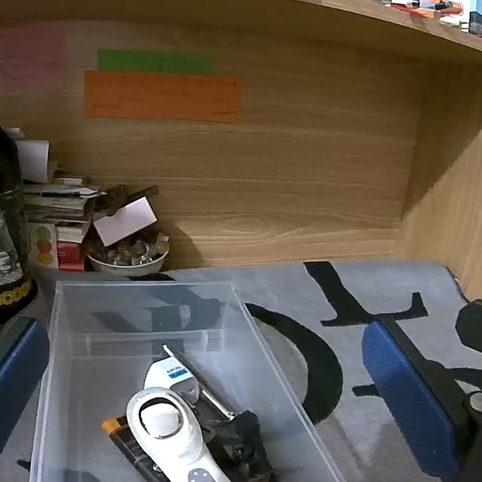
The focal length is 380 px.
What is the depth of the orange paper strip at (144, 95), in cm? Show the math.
True span ≈ 21.0 cm
Opposite edges: (84, 93), (240, 99)
Span in pixels = √((240 - 84)² + (99 - 93)²) = 156 px
Distance from the camera = focal length · true span / span in pixels = 380 · 21.0 / 156 = 51.2 cm
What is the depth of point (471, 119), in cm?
44.6
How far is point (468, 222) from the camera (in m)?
0.463
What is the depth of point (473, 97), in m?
0.436
